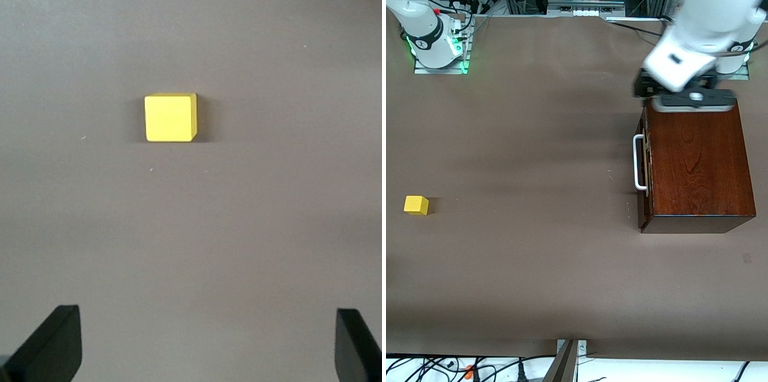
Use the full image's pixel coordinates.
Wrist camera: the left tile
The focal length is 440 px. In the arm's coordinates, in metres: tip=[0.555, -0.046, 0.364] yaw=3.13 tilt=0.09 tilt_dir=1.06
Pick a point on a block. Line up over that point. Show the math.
Block: pixel (169, 118)
Spot straight below the gripper: (241, 151)
Gap right in the picture ≈ -0.076 m
Gap up in the picture ≈ 0.046 m
Picture right, in the arm's axes = (cos(yaw), sin(yaw)) = (cos(3.13), sin(3.13)) = (-1.000, 0.012)
Picture up, in the arm's axes = (-sin(yaw), cos(yaw)) = (-0.012, -1.000)
Move = gap right * picture right + gap up * picture up = -0.076 * (-1.000, 0.012) + 0.046 * (-0.012, -1.000) = (0.075, -0.047) m
Target = tip + move = (0.555, -0.046) + (0.075, -0.047) = (0.630, -0.093) m
Distance to move = sqrt(0.075^2 + (-0.047)^2) = 0.089 m
Lined up to begin with (within 0.02 m)? 0.089 >= 0.02, so no
